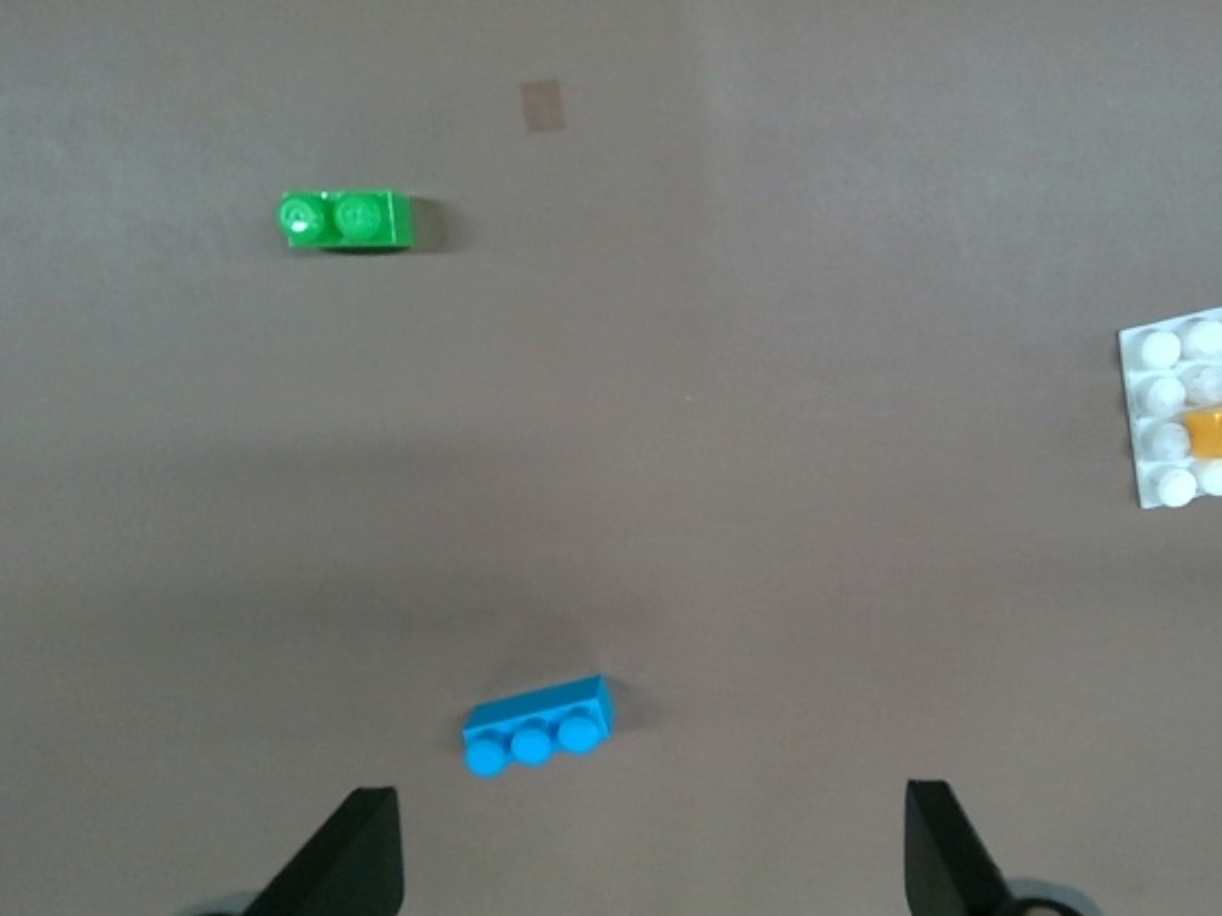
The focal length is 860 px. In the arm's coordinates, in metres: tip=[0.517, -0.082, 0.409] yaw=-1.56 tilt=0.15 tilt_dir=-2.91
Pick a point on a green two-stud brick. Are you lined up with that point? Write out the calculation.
Green two-stud brick: at (368, 219)
Spot straight below the gripper: (674, 426)
Error right in the image: about -0.172 m
Error up in the image: about 0.134 m
Image right, in the arm's axes = (cos(yaw), sin(yaw)) = (cos(-1.56), sin(-1.56)) = (0.011, -1.000)
Image up, in the arm's axes = (-sin(yaw), cos(yaw)) = (1.000, 0.011)
Move = error right * image right + error up * image up = -0.172 * (0.011, -1.000) + 0.134 * (1.000, 0.011) = (0.132, 0.173) m
Target = tip + move = (0.517, -0.082) + (0.132, 0.173) = (0.649, 0.091) m
Distance to move = sqrt(0.132^2 + 0.173^2) = 0.218 m
Lined up (within 0.02 m)? 0.218 >= 0.02, so no
